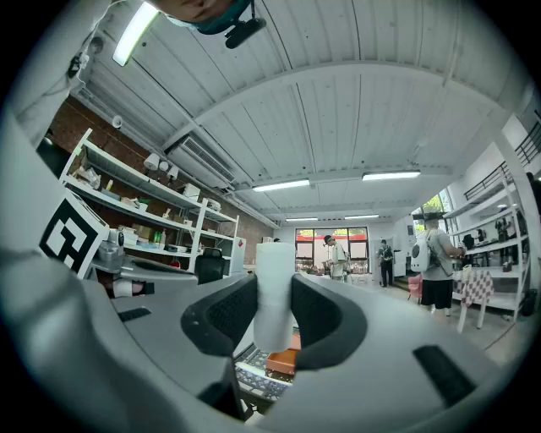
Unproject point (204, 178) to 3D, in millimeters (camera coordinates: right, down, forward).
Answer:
(-1509, -720, 2493)

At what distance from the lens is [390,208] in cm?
334.2

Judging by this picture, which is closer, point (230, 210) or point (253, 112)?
point (253, 112)

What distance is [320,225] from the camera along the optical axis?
5721 mm

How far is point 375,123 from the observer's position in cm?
129.5

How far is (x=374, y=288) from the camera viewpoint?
3187 mm

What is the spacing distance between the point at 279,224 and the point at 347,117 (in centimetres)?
537.7

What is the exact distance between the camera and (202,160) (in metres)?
1.97

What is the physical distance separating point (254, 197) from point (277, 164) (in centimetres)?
175.7

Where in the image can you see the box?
(286, 358)

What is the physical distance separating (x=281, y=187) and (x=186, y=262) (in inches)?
96.31

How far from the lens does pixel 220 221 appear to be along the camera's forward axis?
3074 mm

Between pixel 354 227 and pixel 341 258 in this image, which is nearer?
pixel 341 258

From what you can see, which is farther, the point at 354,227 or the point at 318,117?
the point at 354,227

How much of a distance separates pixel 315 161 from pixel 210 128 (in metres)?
1.93

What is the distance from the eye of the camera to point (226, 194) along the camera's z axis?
304.5cm

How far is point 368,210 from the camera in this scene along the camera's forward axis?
3.65 metres

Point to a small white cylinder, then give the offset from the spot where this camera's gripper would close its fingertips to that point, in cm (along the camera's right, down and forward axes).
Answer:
(275, 294), offset (0.7, 1.6, -1.2)

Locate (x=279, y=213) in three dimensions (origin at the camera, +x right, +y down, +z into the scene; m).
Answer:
(0.158, 0.077, 4.747)
